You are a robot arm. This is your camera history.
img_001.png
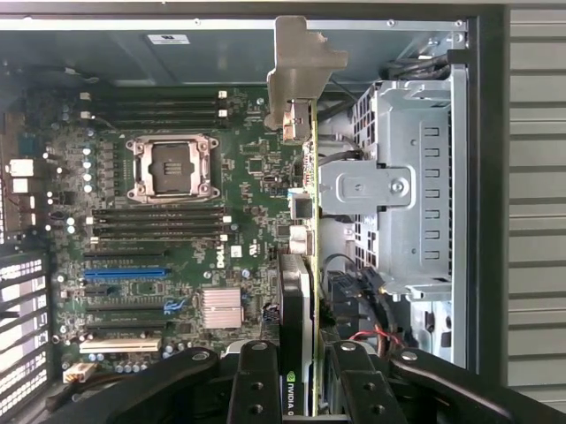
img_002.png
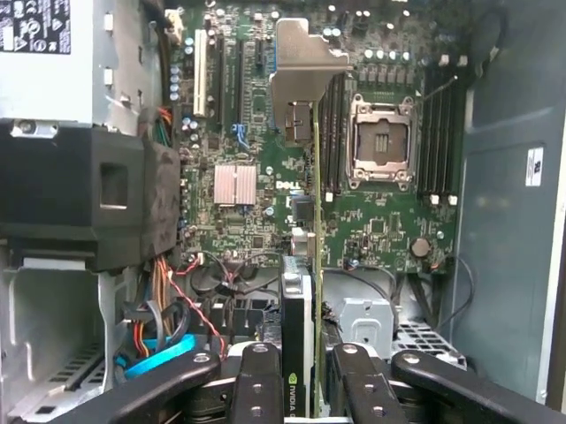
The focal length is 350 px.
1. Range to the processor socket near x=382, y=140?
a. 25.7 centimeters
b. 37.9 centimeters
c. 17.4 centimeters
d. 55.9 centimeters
b
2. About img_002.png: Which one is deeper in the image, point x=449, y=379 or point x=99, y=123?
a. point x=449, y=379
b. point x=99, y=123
b
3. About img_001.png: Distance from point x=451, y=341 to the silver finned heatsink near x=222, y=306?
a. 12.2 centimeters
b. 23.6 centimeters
b
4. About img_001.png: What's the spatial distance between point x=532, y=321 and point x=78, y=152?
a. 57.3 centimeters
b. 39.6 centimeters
a
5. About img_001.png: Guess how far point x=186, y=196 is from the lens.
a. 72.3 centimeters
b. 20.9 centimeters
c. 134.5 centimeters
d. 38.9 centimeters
d
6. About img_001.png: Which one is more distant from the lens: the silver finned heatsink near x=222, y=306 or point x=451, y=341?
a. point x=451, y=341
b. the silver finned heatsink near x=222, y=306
b
